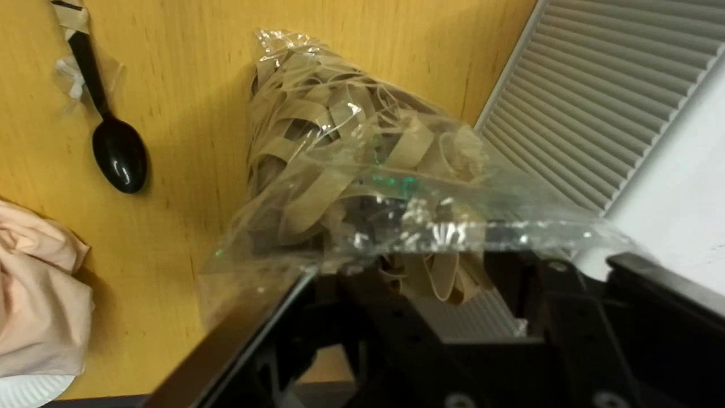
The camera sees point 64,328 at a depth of 32.8 cm.
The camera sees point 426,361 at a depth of 7.7 cm.
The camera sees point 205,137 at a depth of 33.0 cm.
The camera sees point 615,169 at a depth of 20.6 cm.
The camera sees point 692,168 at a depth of 19.8 cm.
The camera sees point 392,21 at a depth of 30.2 cm.
